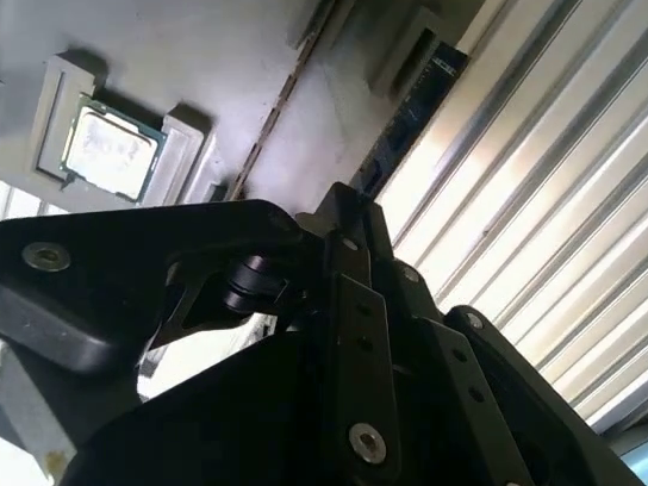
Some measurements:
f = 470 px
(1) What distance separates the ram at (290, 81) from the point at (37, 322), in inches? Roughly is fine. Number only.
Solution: 6
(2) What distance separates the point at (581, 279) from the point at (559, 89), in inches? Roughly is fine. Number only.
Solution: 4
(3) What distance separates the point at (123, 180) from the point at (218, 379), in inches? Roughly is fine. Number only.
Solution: 6
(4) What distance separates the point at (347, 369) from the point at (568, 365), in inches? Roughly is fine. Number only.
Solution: 10
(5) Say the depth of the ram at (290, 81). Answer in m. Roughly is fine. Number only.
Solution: 0.19
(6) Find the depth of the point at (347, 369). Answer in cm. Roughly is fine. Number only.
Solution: 7
